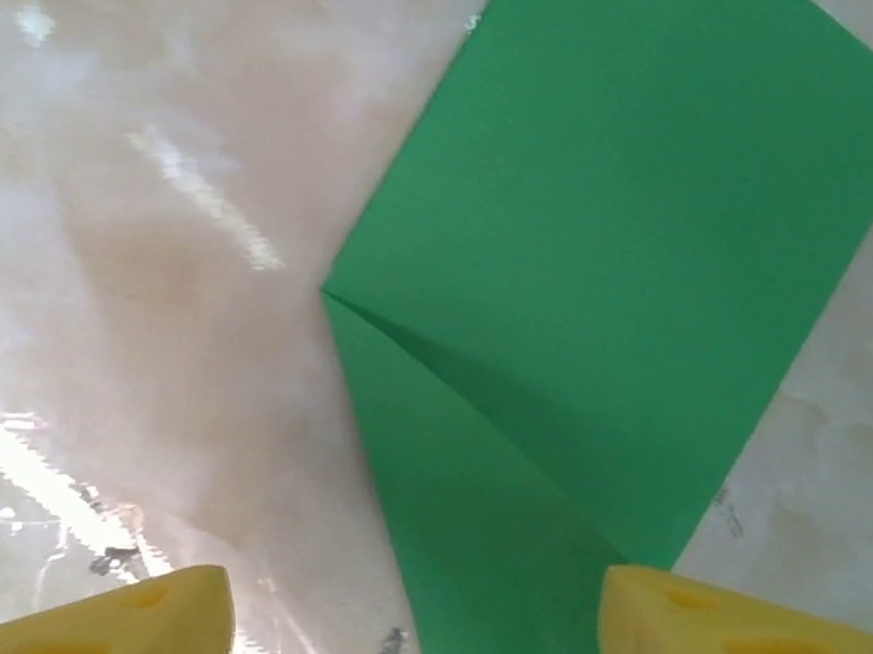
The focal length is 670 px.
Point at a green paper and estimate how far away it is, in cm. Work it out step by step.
Pixel: (585, 275)
Edge pixels: (356, 226), (752, 425)
Span in the image = √((752 − 356)² + (425 − 226)²) = 443 px
True span ≈ 9.8 cm
Depth = focal length × true span ÷ span in the image = 670 × 9.8 ÷ 443 = 14.8 cm
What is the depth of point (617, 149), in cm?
13.9
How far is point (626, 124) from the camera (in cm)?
13.9
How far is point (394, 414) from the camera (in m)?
0.135
